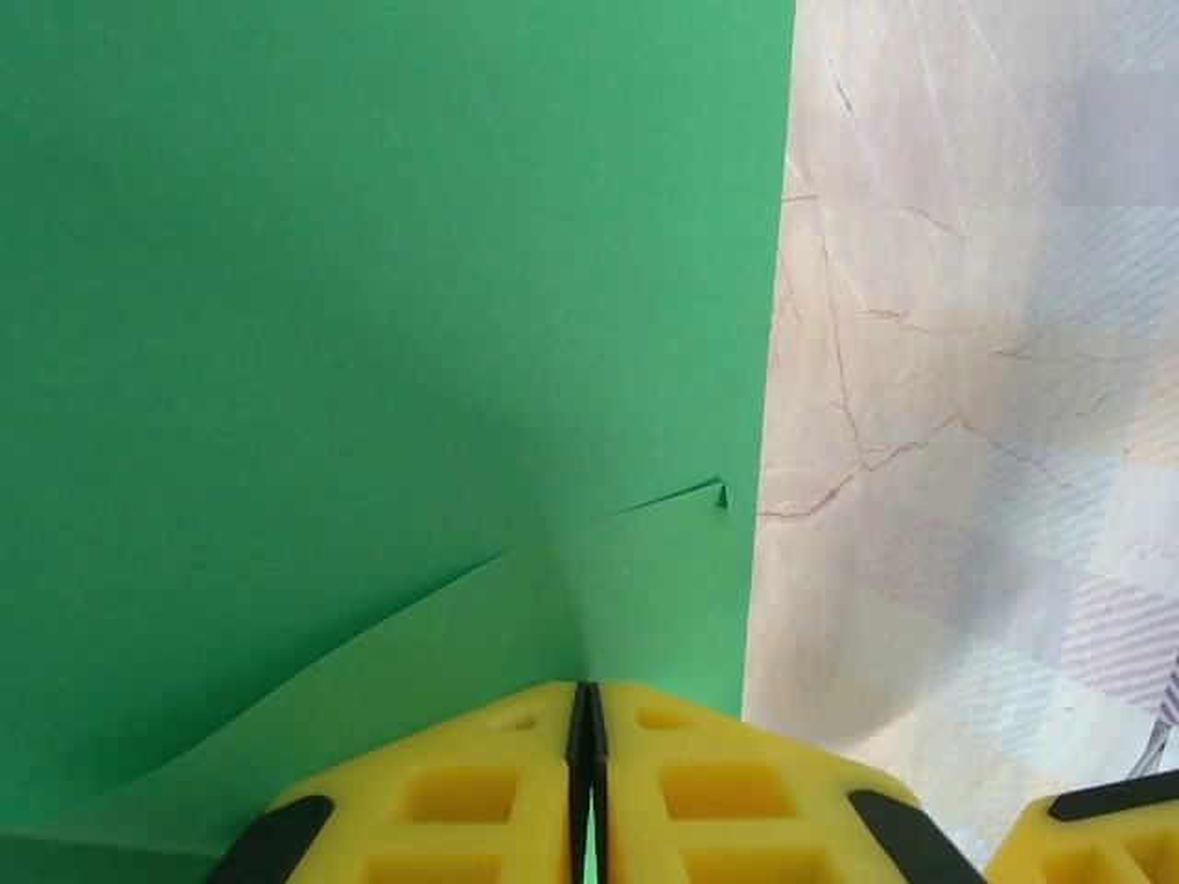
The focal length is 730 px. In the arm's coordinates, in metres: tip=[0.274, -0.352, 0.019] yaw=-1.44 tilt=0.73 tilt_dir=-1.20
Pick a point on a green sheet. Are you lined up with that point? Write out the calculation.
Green sheet: at (387, 286)
Going straight down, the gripper lands at: (578, 713)
Offset right in the picture ≈ -0.023 m
Offset up in the picture ≈ 0.055 m
Picture right, in the arm's axes = (cos(yaw), sin(yaw)) = (cos(-1.44), sin(-1.44)) = (0.130, -0.991)
Picture up, in the arm's axes = (-sin(yaw), cos(yaw)) = (0.991, 0.130)
Move = offset right × picture right + offset up × picture up = -0.023 × (0.130, -0.991) + 0.055 × (0.991, 0.130) = (0.052, 0.030) m
Goal = tip + move = (0.274, -0.352) + (0.052, 0.030) = (0.326, -0.322) m
Length of the move = √(0.052² + 0.030²) = 0.060 m
Lined up (within 0.02 m)? 0.060 ≥ 0.02, so no
